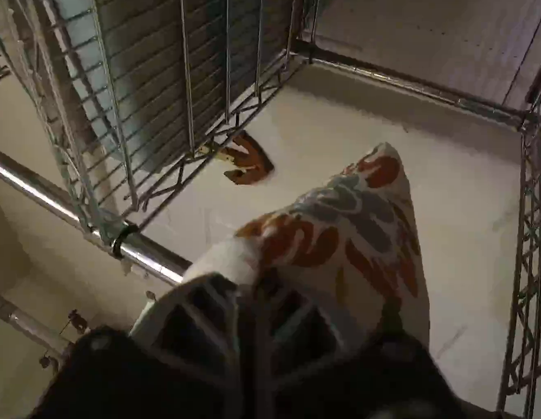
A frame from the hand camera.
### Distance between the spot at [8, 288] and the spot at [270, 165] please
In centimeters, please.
Roughly 270.0 centimeters in a straight line.

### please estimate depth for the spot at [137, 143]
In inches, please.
Close to 14.0 inches.

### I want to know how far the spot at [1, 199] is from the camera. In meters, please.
2.288 meters or so.

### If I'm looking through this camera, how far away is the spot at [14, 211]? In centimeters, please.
It's roughly 228.6 centimeters from the lens.

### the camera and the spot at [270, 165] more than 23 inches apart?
Yes.

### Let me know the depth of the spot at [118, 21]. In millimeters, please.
The spot at [118, 21] sits about 268 millimeters away.

